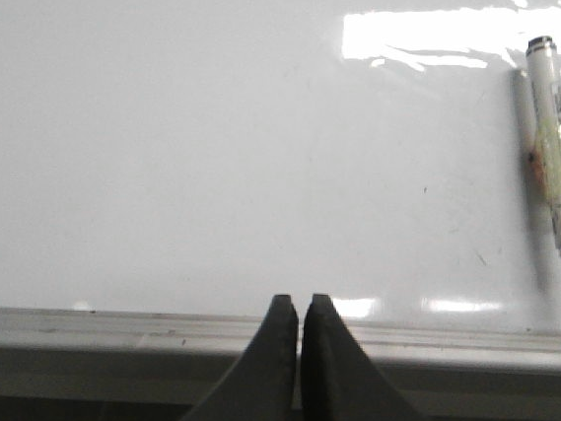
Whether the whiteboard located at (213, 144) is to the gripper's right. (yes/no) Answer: No
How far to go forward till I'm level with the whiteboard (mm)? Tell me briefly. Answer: 156 mm forward.
